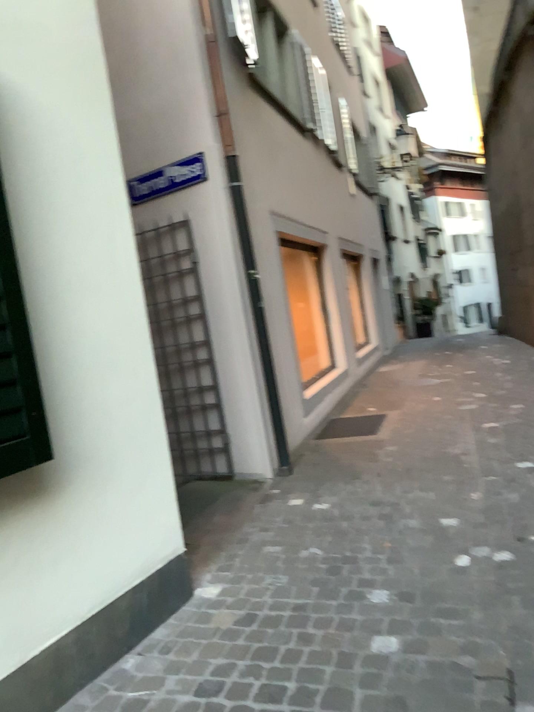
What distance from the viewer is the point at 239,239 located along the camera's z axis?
179 inches

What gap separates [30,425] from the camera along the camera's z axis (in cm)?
203

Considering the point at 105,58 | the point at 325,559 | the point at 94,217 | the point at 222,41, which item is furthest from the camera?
the point at 222,41

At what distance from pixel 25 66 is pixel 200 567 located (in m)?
2.48

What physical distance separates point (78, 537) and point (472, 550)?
6.26 feet

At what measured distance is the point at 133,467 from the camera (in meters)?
2.60

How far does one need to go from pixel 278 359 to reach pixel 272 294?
0.52 m

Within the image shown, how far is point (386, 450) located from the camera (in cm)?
491

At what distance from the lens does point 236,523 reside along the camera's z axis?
3807mm

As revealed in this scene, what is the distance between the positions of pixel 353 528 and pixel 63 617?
69.2 inches

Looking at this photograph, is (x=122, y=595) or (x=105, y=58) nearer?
(x=122, y=595)

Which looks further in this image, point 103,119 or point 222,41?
point 222,41

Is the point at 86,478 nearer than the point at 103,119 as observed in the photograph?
Yes

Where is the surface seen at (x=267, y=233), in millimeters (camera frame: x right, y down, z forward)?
(10, -917, 4766)

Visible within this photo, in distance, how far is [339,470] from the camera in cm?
462

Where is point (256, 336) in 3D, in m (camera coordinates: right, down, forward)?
(-0.08, -0.09, 4.61)

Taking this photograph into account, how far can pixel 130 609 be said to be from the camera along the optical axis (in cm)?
247

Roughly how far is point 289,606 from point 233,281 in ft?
8.33

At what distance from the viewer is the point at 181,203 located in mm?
4832

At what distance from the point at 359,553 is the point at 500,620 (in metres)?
0.85

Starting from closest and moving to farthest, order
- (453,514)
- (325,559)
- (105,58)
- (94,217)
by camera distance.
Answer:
(94,217)
(105,58)
(325,559)
(453,514)

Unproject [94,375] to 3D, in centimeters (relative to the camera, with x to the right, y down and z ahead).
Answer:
(-71, 11, 245)

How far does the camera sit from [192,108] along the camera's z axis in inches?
184
